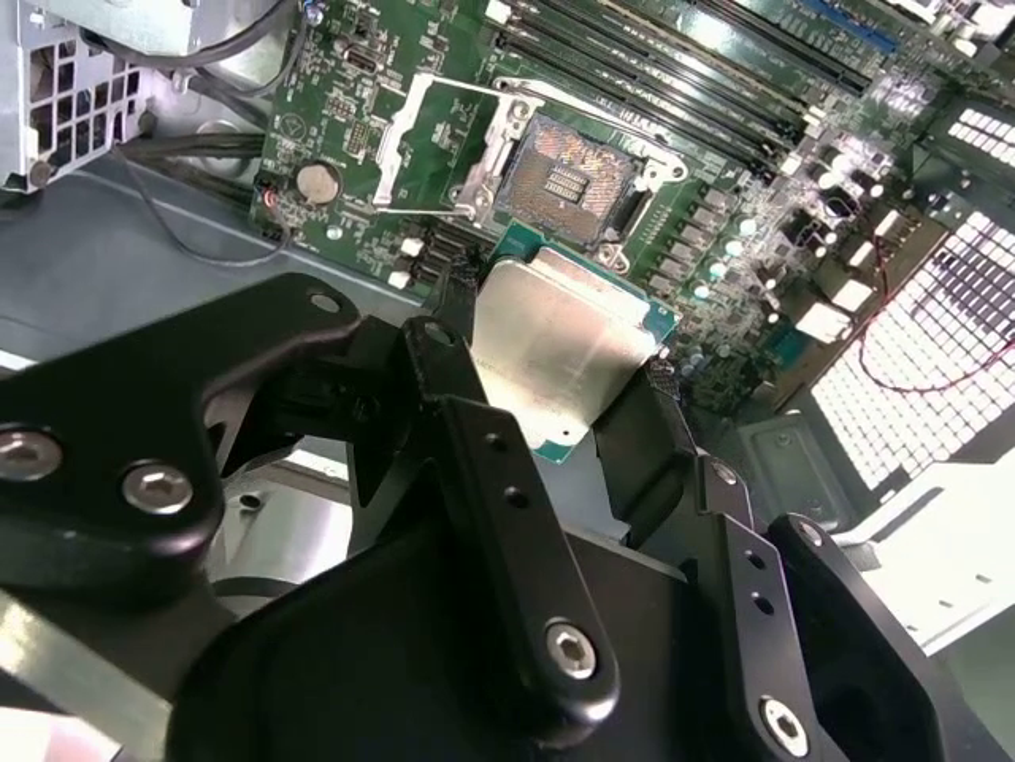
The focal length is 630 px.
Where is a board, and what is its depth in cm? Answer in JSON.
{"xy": [357, 72], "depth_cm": 28.6}
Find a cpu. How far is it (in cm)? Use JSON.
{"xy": [563, 340], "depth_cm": 14.4}
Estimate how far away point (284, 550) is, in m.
0.407
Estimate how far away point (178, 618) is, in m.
0.062
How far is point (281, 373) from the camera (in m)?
0.095
